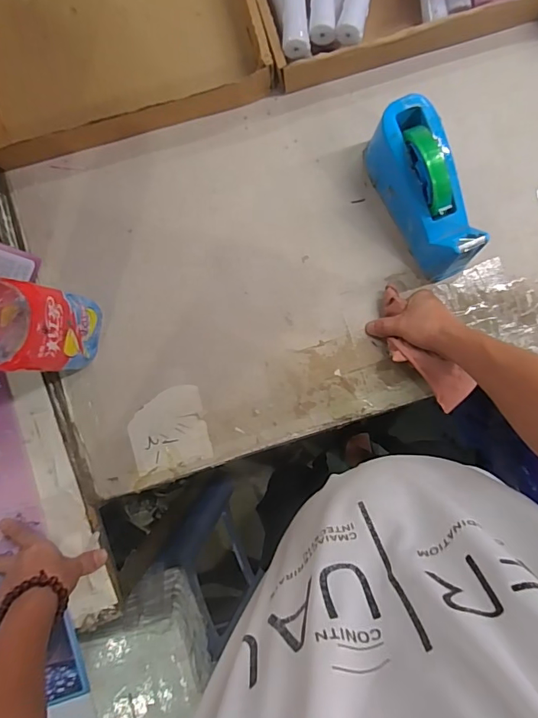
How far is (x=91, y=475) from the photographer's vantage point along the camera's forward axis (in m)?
0.599

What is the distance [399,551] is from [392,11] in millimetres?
662

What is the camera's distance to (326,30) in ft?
1.662

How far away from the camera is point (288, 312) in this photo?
0.575 meters

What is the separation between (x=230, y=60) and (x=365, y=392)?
1.587 ft

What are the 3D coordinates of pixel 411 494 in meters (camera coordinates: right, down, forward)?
(0.119, 0.109, 0.359)

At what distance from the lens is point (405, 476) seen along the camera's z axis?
0.386 metres

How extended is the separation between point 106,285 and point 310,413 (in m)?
0.315

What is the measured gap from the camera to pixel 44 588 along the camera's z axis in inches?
19.58

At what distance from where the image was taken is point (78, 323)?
0.527 meters

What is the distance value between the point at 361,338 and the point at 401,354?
0.062m

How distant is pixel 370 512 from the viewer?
35.9 cm

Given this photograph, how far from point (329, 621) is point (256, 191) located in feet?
1.606

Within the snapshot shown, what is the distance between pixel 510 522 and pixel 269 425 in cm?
32.3

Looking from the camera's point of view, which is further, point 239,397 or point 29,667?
point 239,397

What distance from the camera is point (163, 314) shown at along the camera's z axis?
0.599 meters

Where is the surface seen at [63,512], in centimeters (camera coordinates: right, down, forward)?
(-25.4, 18.9, 60.1)

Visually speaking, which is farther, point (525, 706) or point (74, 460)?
point (74, 460)

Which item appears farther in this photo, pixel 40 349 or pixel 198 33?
pixel 198 33

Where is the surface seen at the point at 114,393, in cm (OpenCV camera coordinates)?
(-19.6, 4.1, 59.8)

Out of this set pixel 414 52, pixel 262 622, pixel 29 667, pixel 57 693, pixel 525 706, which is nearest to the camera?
pixel 525 706

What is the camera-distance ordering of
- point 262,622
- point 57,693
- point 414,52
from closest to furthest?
1. point 262,622
2. point 414,52
3. point 57,693

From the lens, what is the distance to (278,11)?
54.0 centimetres
